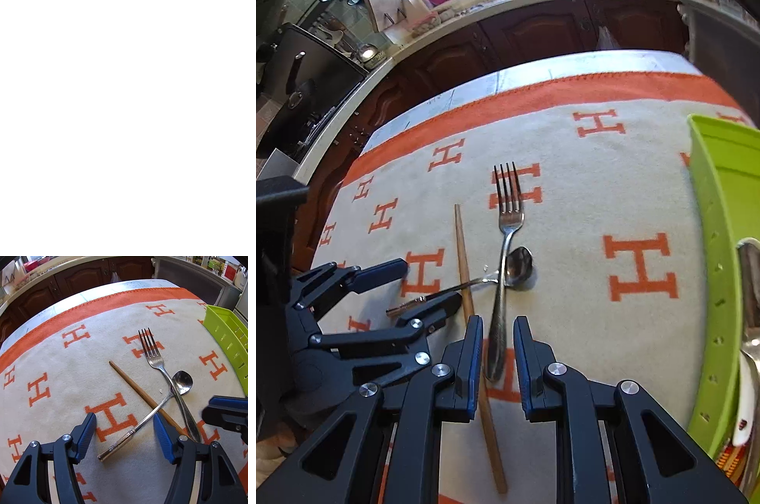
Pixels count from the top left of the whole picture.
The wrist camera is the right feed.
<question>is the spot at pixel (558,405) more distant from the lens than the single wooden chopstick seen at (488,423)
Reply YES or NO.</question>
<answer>NO</answer>
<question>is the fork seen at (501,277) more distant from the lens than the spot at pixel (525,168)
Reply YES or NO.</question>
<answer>NO</answer>
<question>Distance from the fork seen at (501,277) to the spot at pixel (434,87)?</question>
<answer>Straight line: 95.4 cm.</answer>
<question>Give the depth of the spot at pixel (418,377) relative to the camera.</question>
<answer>I'd say 7.0 cm.</answer>
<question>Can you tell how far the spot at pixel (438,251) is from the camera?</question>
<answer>The depth is 20.2 cm.</answer>
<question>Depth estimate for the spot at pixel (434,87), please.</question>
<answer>The camera is 76.3 cm from the spot at pixel (434,87).</answer>
